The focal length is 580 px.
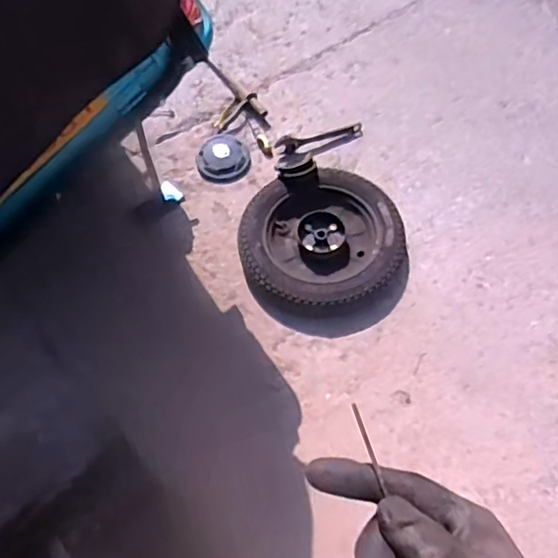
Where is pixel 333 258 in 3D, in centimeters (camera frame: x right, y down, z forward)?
(14.9, -5.7, 158.2)

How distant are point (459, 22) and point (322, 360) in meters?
1.444

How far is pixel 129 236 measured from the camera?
168.3 centimetres

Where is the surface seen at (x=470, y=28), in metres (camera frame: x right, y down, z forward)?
(0.701, -0.918, 2.116)

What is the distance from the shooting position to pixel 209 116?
6.323 feet

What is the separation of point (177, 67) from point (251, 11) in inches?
51.19

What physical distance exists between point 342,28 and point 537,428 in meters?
1.533

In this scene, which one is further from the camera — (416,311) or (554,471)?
(416,311)

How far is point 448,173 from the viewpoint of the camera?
5.782 ft

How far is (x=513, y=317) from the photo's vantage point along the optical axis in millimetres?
1511

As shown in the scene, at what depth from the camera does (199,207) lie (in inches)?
68.56

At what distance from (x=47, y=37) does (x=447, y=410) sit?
3.761 ft

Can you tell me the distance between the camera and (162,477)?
138.9cm

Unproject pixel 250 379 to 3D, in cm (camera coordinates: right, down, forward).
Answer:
(-7.2, 25.3, 146.3)

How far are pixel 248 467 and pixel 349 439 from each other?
0.818 feet

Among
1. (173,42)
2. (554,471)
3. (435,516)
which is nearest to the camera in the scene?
(435,516)

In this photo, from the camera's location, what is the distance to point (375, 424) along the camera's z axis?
54.08 inches

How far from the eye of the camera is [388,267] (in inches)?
61.23

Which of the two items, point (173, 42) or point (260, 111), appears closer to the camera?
point (173, 42)

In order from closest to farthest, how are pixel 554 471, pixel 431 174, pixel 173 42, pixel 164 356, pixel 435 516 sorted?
1. pixel 435 516
2. pixel 173 42
3. pixel 554 471
4. pixel 164 356
5. pixel 431 174

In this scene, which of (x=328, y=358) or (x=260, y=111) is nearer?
(x=328, y=358)

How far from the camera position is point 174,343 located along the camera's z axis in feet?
4.991

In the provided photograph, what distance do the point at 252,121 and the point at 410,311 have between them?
0.835m
